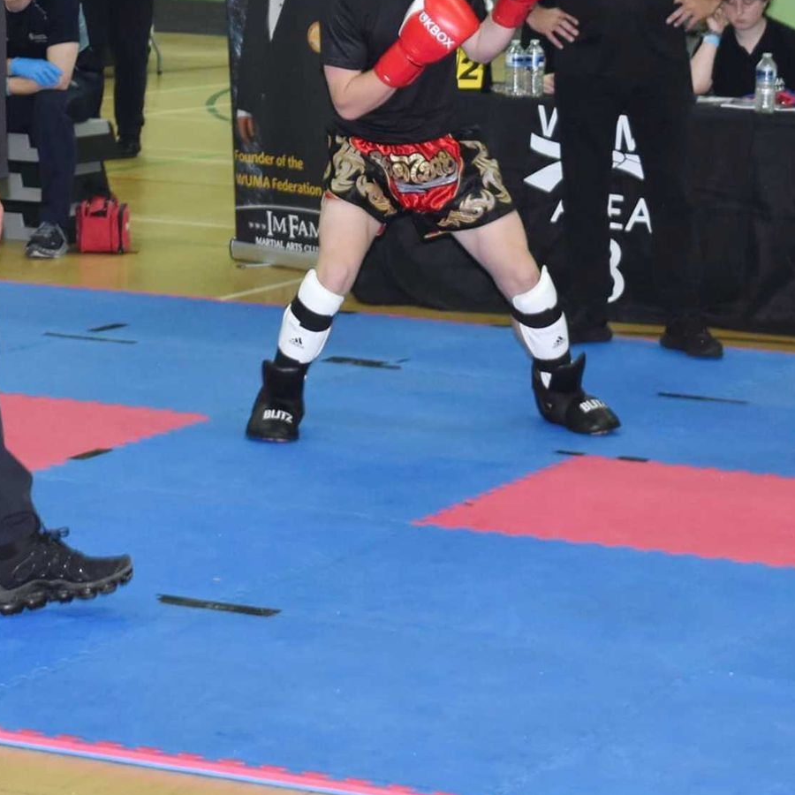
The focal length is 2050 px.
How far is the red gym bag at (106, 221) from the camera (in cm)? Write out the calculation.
Opposite edges: (102, 196), (102, 254)
True size ≈ 25.1 cm
Apparent size = 254 - 196 = 58 px
Depth = focal length * true size / apparent size = 2050 * 25.1 / 58 = 887.2 cm
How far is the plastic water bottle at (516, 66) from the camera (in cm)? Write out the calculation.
Opposite edges: (516, 37), (516, 96)
True size ≈ 22.5 cm
Apparent size = 96 - 37 = 59 px
Depth = focal length * true size / apparent size = 2050 * 22.5 / 59 = 781.8 cm
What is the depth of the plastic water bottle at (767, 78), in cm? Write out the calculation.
Opposite edges: (770, 52), (766, 112)
True size ≈ 22.2 cm
Apparent size = sqrt((770 - 766)^2 + (112 - 52)^2) = 60 px
Depth = focal length * true size / apparent size = 2050 * 22.2 / 60 = 758.5 cm
